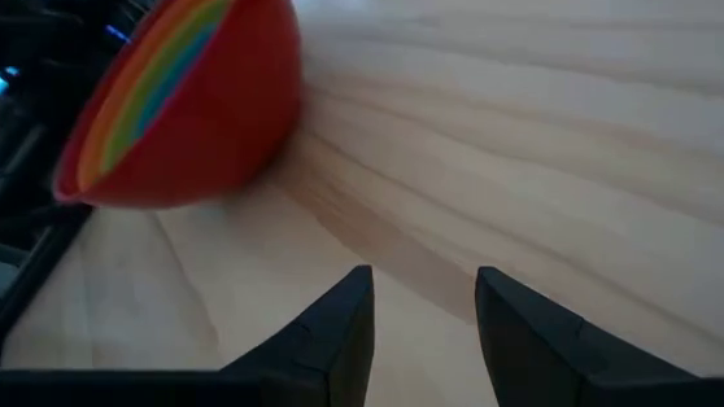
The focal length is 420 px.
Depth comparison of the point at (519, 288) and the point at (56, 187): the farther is the point at (56, 187).
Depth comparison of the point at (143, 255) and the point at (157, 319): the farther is the point at (143, 255).
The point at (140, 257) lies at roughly 47 cm from the camera.
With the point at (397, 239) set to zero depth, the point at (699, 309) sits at -10 cm.
